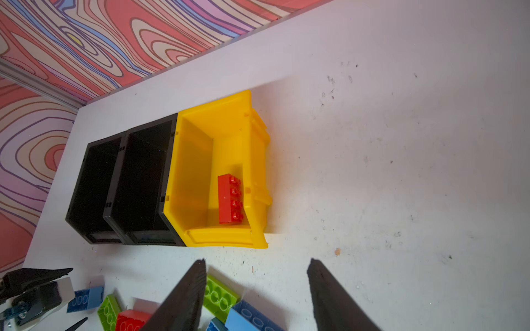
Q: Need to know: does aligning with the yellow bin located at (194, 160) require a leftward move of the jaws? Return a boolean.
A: true
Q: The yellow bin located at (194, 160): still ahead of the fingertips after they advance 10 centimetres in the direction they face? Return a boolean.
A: true
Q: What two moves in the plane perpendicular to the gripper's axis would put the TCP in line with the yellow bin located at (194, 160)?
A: left: 9.0 centimetres; down: 3.9 centimetres
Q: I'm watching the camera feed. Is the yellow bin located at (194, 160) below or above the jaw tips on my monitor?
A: above
